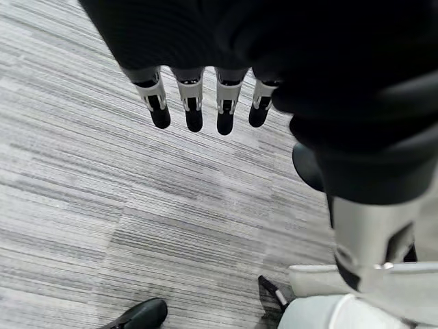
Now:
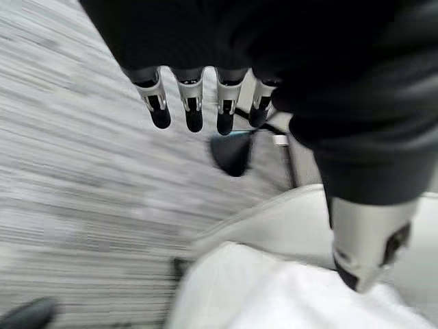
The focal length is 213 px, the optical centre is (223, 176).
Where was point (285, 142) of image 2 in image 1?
hidden
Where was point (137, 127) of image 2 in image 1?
[229, 141]
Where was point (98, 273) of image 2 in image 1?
[197, 283]
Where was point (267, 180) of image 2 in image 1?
hidden
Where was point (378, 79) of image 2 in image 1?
on the gripper
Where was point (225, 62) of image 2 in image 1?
on the gripper
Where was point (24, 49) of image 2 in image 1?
hidden
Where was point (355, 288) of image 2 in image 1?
on the gripper
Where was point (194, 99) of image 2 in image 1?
on the gripper
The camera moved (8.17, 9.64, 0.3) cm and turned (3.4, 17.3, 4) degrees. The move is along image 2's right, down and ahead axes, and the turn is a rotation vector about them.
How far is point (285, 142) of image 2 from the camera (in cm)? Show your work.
Same point in image 1: hidden, so can't triangulate
Depth by eye ~ 130.4 cm
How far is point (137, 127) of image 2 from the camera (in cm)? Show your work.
Same point in image 1: (229, 141)
Lens distortion: small
With the camera's turn undone = (229, 141) rotated by (-3.4, -17.3, -4) degrees = (161, 155)
Parallax in y = 155 - 127 = 28 px
Pixels from centre = 155 - 176 = -21 px
Depth = (focal length * move down - pixels from centre * move ahead) / parallax = (213 * 9.64 - (-21) * 0.3) / 28 = (2053.32 - (-6.3)) / 28 = 2059.62 / 28 = 73.6 cm
